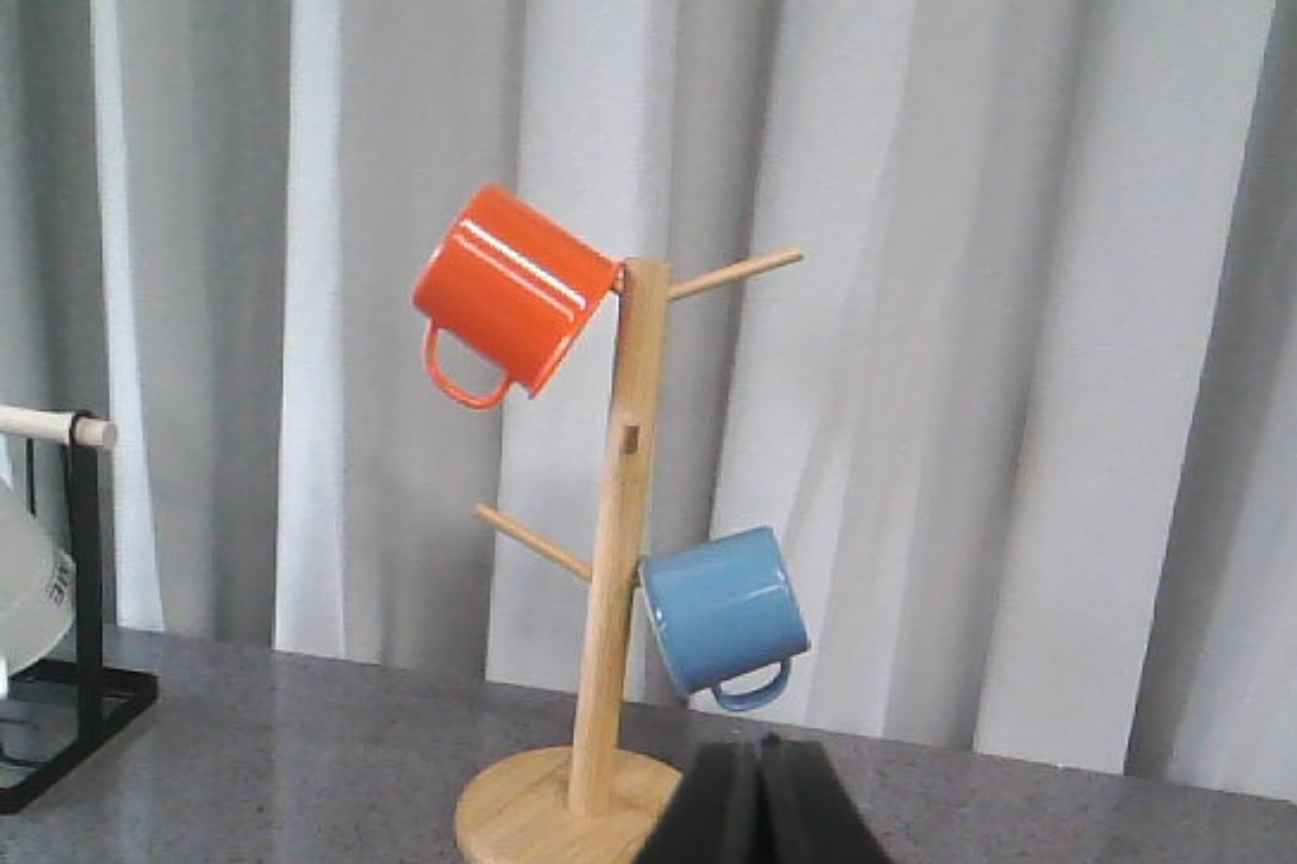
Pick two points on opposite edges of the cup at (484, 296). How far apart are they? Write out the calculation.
True span ≈ 6.8 cm
Endpoints: (430, 260), (565, 350)
Span in the image = √((565 - 430)² + (350 - 260)²) = 162 px
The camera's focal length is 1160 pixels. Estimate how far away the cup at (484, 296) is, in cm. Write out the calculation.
Depth = focal length × true span / span in the image = 1160 × 6.8 / 162 = 48.7 cm
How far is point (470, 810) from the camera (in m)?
0.578
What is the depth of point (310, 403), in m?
0.693
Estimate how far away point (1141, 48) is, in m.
0.606
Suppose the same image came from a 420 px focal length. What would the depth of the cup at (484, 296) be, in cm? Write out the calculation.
Depth = focal length × true span / span in the image = 420 × 6.8 / 162 = 17.6 cm
